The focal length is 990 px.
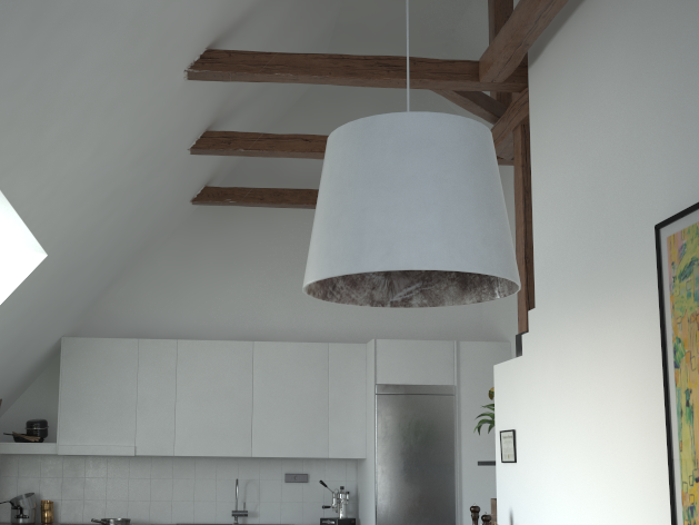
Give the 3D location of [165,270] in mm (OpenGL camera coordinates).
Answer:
(-1552, -69, -8206)

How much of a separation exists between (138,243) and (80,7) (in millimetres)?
3860

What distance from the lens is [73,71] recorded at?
4072mm

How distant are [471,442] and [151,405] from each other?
247 cm

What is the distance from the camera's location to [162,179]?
6.66 meters

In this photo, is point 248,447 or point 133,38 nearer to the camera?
point 133,38

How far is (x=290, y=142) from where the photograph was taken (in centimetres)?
673

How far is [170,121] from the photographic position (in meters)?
5.82

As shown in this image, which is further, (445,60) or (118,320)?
(118,320)

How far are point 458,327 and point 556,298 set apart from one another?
3536mm

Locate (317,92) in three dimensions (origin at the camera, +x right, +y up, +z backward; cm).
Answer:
(-29, 148, -872)

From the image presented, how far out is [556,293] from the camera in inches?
196

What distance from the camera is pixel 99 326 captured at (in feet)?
26.3

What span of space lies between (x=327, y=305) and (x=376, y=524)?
1947 millimetres

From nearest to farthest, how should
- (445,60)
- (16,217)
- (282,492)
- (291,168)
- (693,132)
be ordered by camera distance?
(693,132) → (16,217) → (445,60) → (282,492) → (291,168)

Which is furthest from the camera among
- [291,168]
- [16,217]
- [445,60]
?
[291,168]

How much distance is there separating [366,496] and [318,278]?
4.95 m

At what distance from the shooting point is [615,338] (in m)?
4.25

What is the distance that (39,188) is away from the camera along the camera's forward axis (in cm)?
472

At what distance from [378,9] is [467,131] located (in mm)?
4651

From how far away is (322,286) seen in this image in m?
3.39

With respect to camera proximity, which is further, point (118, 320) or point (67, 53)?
point (118, 320)

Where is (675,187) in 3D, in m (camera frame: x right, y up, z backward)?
(1.20, 0.28, -3.78)
